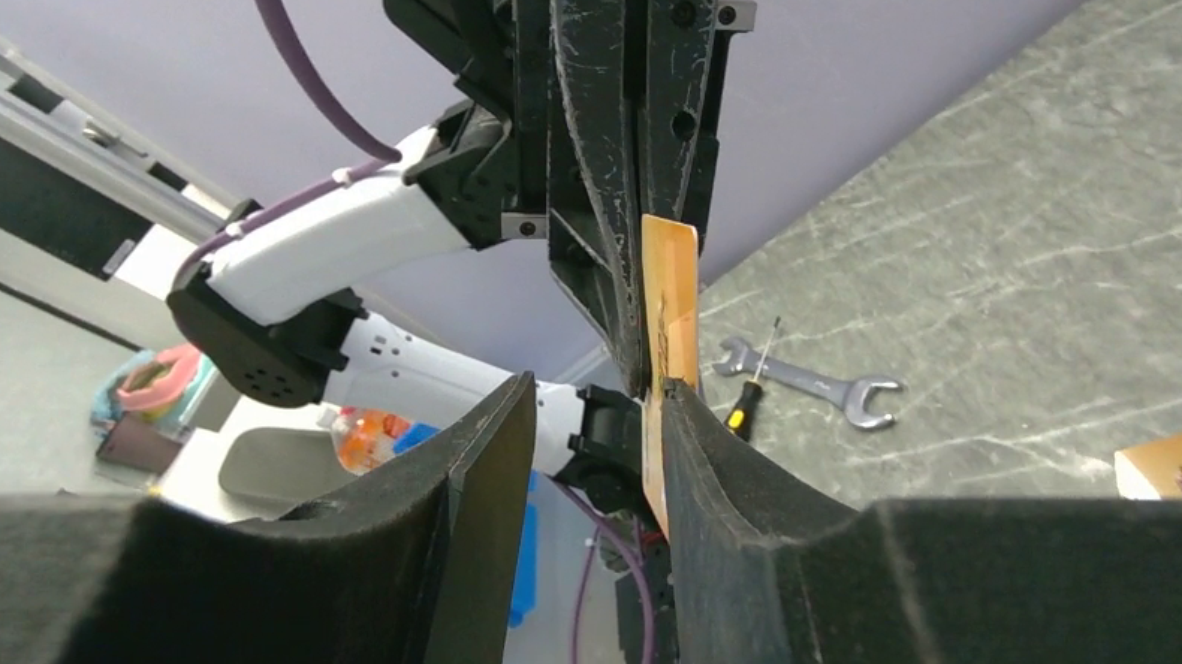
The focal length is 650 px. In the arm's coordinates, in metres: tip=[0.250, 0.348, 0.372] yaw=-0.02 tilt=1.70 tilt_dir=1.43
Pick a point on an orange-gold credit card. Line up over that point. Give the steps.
Orange-gold credit card: at (668, 238)
Spot straight below the gripper: below the image
Error right in the image ≈ 0.025 m
Error up in the image ≈ 0.034 m
Image right, in the arm's axes = (cos(yaw), sin(yaw)) = (cos(-0.02), sin(-0.02)) = (1.000, -0.020)
Image up, in the arm's axes = (-sin(yaw), cos(yaw)) = (0.020, 1.000)
Move = error right * image right + error up * image up = 0.025 * (1.000, -0.020) + 0.034 * (0.020, 1.000) = (0.026, 0.034) m
Target = tip + move = (0.250, 0.348) + (0.026, 0.034) = (0.276, 0.382) m
Length of the move = sqrt(0.026^2 + 0.034^2) = 0.043 m
Lined up to begin with (within 0.02 m)? 0.043 >= 0.02, so no
